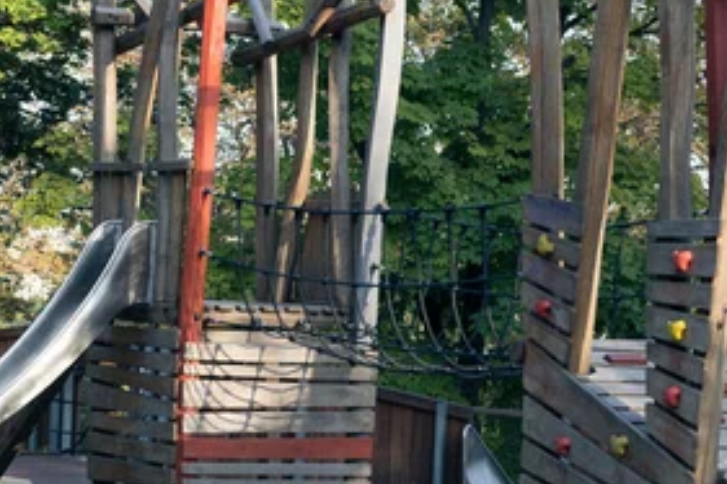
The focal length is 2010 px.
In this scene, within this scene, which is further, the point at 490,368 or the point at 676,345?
the point at 490,368

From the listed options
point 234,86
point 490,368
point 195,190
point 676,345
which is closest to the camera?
point 676,345

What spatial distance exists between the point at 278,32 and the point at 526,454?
17.5ft

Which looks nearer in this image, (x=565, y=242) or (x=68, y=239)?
(x=565, y=242)

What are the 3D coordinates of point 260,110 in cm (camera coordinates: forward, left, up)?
(1388, 71, 91)

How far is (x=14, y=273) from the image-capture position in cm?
3619

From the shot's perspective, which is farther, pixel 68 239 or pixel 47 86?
pixel 68 239

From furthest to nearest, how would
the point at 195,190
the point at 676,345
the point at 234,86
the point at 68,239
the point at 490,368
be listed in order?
the point at 68,239 → the point at 234,86 → the point at 195,190 → the point at 490,368 → the point at 676,345

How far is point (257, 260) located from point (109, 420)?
4.91 feet

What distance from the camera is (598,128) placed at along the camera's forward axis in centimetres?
881

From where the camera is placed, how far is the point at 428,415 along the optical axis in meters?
20.1

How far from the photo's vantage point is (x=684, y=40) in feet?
27.3

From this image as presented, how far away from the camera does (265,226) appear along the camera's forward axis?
13668mm

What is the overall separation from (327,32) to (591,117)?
15.4 feet

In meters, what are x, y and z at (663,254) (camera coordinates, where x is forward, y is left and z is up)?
(8.38, -1.26, -0.05)

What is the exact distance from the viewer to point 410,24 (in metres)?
28.4

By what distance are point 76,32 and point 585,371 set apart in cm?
1827

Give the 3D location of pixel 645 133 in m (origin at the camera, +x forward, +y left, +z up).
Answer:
(27.62, -3.90, 1.50)

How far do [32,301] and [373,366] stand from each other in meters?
27.5

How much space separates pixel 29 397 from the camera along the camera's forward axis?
40.4ft

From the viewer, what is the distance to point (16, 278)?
36.8m

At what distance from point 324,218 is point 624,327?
11918 mm

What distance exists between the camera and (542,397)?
9.09 metres
